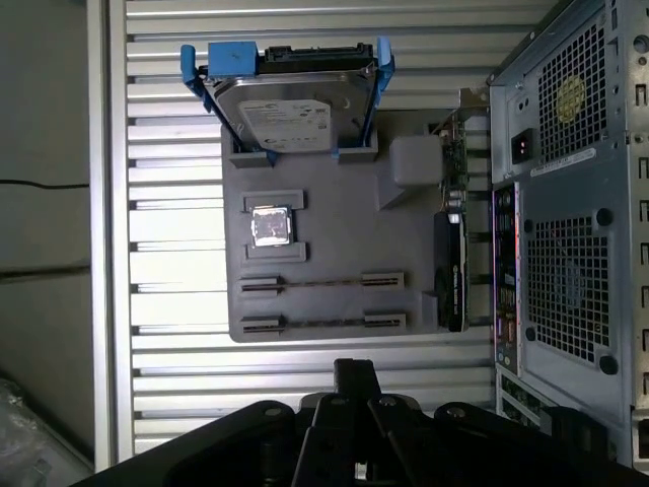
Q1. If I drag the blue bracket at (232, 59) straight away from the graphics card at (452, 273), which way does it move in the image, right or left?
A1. Left

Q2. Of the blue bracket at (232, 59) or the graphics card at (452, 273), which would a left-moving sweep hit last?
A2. The blue bracket

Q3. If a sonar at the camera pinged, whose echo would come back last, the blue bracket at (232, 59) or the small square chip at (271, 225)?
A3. The small square chip

